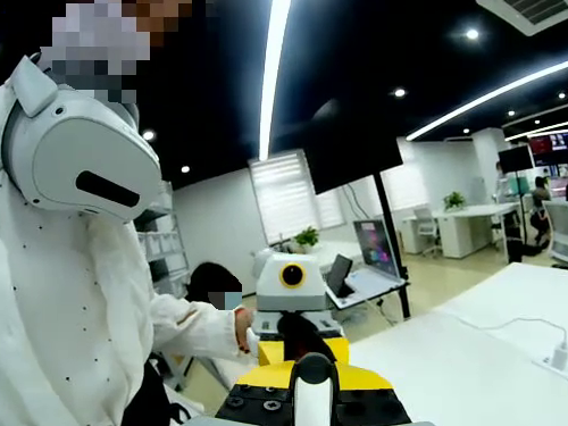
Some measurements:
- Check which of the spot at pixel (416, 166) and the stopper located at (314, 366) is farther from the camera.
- The spot at pixel (416, 166).
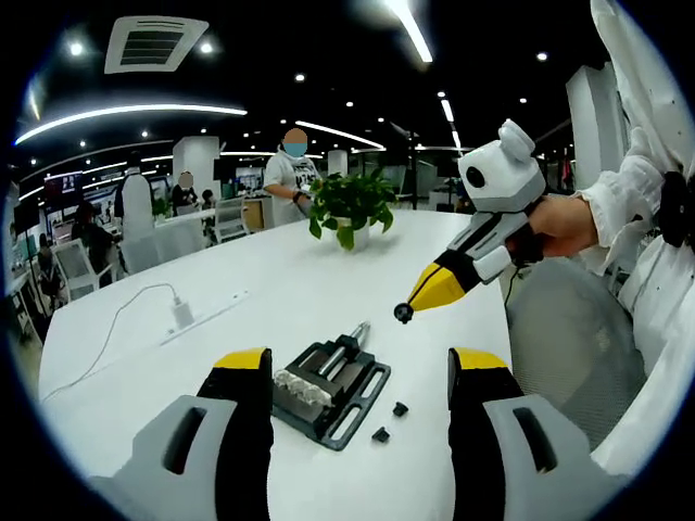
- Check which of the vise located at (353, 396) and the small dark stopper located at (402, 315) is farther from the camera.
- The vise.
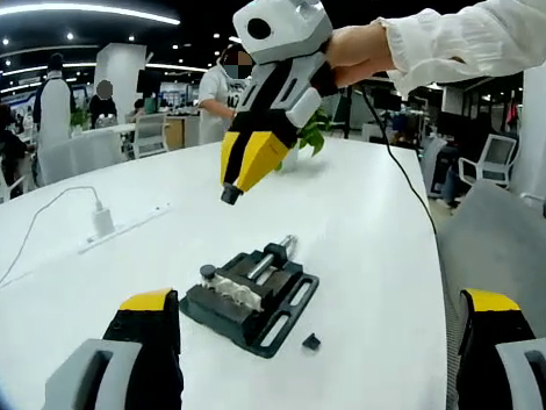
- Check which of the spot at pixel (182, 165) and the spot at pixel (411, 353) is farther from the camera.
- The spot at pixel (182, 165).
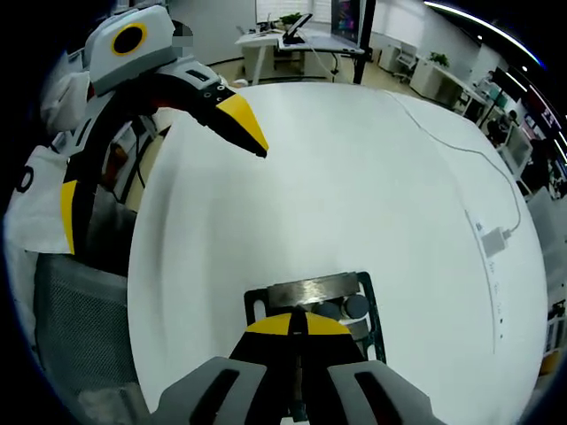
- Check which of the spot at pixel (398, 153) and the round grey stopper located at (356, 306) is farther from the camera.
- The spot at pixel (398, 153).
